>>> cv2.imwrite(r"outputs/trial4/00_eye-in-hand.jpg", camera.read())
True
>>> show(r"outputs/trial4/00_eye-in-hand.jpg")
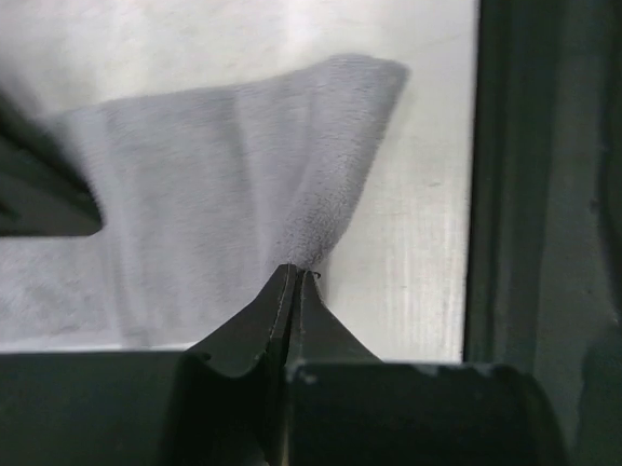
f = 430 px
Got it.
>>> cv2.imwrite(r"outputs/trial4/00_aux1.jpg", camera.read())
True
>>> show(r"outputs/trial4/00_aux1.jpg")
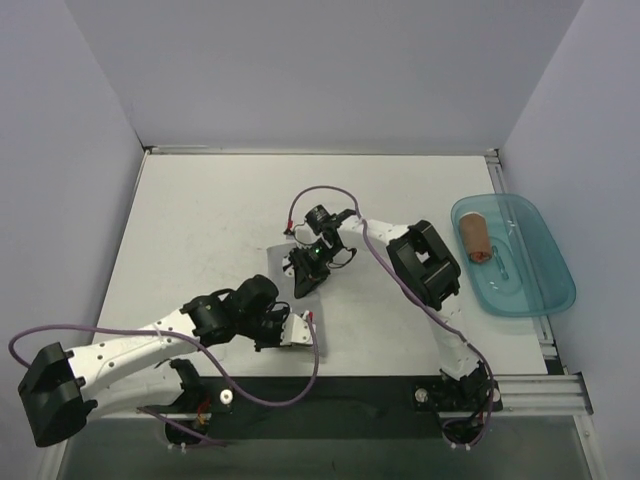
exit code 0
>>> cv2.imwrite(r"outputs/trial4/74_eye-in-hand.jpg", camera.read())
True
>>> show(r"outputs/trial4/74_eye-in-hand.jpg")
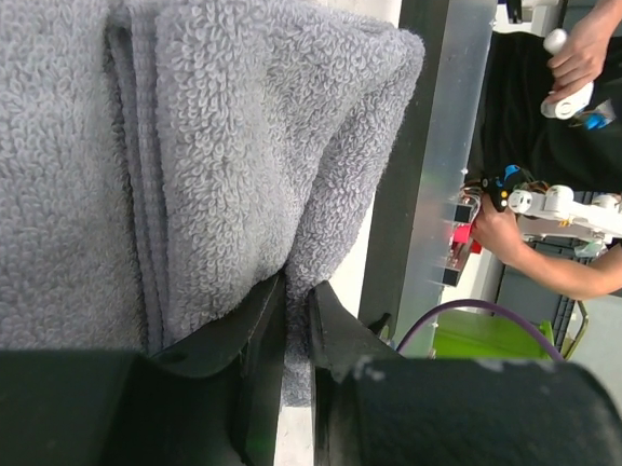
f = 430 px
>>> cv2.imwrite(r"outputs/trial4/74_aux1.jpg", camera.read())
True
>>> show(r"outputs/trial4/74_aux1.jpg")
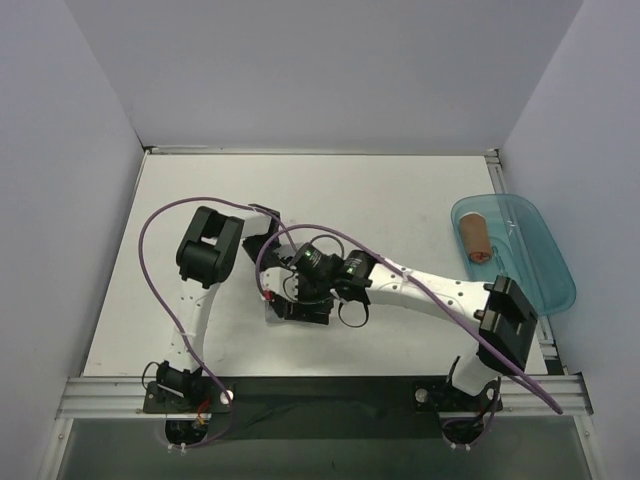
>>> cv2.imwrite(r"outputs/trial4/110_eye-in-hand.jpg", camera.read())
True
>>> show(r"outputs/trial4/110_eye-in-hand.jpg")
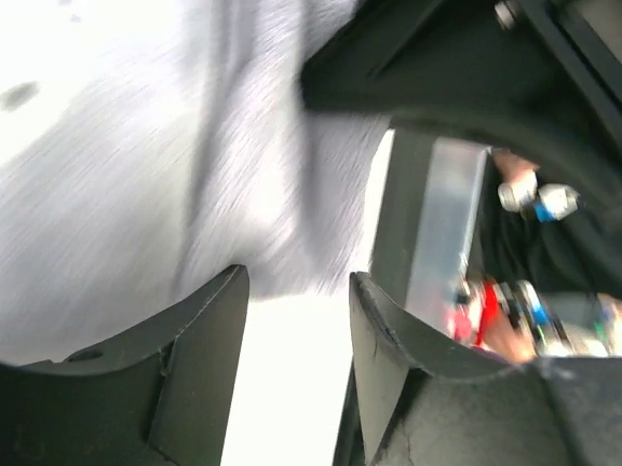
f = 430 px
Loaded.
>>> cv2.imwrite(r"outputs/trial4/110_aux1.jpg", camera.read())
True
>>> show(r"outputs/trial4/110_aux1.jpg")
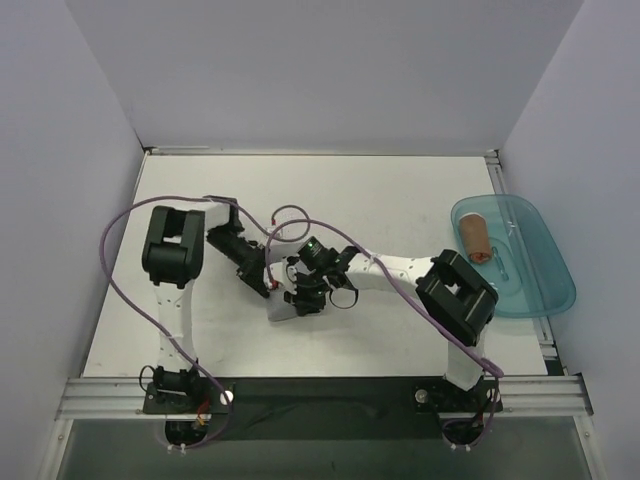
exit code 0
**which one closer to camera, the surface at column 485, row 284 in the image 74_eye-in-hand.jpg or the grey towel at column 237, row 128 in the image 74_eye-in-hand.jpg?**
grey towel at column 237, row 128 in the image 74_eye-in-hand.jpg

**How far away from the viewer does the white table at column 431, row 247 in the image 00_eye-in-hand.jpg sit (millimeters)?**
221

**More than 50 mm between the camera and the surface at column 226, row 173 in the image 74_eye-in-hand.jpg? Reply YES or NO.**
YES

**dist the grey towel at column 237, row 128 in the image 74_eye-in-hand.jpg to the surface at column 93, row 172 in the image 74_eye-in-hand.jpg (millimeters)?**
31

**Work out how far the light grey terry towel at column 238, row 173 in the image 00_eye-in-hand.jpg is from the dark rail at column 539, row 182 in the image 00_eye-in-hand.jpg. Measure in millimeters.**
153

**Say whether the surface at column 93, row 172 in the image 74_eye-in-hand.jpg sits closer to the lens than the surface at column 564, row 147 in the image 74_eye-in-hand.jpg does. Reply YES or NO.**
YES

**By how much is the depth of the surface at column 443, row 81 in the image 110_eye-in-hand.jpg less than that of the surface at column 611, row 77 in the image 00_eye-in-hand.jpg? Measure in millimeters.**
71

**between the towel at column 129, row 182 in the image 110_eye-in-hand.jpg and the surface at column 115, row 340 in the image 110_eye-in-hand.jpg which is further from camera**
towel at column 129, row 182 in the image 110_eye-in-hand.jpg

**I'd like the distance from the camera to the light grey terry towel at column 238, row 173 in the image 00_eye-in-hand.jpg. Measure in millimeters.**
217

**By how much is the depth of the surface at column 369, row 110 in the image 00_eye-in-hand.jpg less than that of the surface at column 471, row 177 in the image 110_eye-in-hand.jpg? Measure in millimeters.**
483

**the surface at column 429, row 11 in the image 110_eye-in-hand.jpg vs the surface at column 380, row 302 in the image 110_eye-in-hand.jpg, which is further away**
surface at column 429, row 11 in the image 110_eye-in-hand.jpg

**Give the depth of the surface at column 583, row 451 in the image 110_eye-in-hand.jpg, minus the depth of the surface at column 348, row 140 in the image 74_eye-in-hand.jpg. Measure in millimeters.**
-90

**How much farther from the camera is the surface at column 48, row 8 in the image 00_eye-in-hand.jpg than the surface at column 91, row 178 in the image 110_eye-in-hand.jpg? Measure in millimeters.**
102

